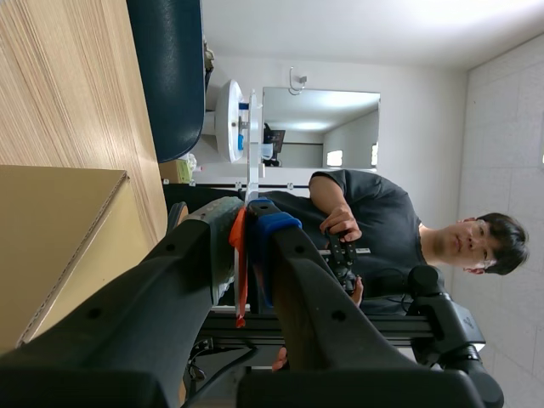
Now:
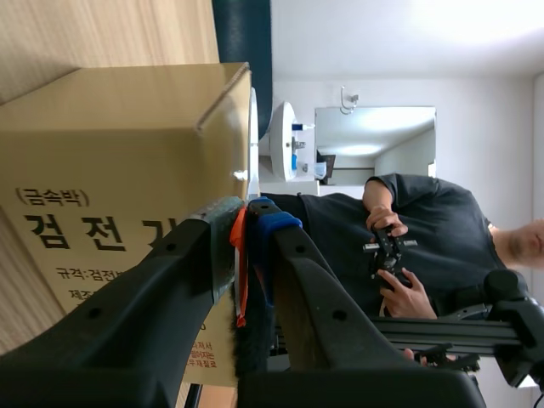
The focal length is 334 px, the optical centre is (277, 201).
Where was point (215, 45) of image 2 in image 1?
[132, 60]
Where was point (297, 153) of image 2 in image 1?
[243, 133]
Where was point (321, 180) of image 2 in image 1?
[269, 160]
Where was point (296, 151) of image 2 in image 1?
[242, 131]
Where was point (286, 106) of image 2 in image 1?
[232, 85]
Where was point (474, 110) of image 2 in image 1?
[415, 99]
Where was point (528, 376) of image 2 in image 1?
[436, 364]
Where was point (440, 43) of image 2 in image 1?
[386, 32]
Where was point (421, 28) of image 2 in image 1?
[368, 15]
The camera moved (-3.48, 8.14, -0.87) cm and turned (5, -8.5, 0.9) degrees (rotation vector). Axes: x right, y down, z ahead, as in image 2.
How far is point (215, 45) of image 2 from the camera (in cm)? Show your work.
Match in image 1: (132, 60)
Lens distortion: small
With the camera's turn undone = (132, 60) rotated by (-5, 8.5, -0.9) degrees = (189, 101)
Shift in y = 101 - 45 = 56 px
Pixels from centre = 101 - 201 = -100 px
Depth = (focal length × move down - pixels from centre × move ahead) / shift = (334 × 8.14 - (-100) × (-0.87)) / 56 = (2718.76 - 87) / 56 = 2631.76 / 56 = 47.0 cm
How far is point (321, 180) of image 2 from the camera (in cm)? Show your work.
Match in image 1: (269, 160)
Lens distortion: small
With the camera's turn undone = (269, 160) rotated by (-5, 8.5, -0.9) degrees = (318, 189)
Shift in y = 189 - 180 = 9 px, too small to triangulate
Estimated depth ≈ 284.4 cm
